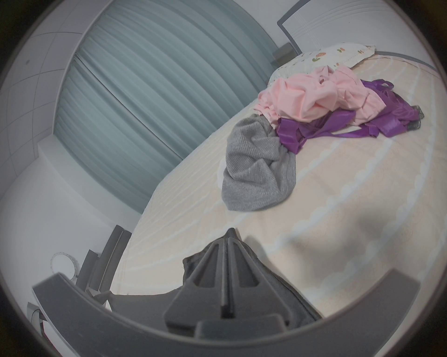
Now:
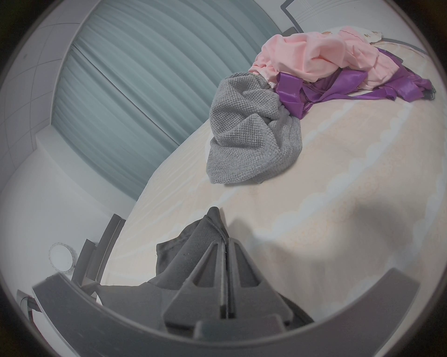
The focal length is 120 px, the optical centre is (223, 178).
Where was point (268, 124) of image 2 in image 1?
[271, 166]
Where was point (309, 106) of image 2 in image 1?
[304, 141]
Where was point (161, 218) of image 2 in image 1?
[179, 234]
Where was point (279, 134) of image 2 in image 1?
[279, 172]
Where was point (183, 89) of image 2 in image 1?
[185, 104]
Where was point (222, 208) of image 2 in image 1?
[237, 228]
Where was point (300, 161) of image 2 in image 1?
[293, 195]
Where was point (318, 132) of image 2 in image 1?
[308, 169]
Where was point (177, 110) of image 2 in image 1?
[179, 125]
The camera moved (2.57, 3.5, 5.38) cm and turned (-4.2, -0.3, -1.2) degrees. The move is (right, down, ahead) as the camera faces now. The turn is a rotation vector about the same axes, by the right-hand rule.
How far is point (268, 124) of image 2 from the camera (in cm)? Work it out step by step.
In image 1: (271, 166)
Lens distortion: too large to triangulate
Estimated depth ≈ 14.3 cm
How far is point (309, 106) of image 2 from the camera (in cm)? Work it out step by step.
In image 1: (304, 141)
Lens distortion: too large to triangulate
Estimated depth ≈ 16.3 cm
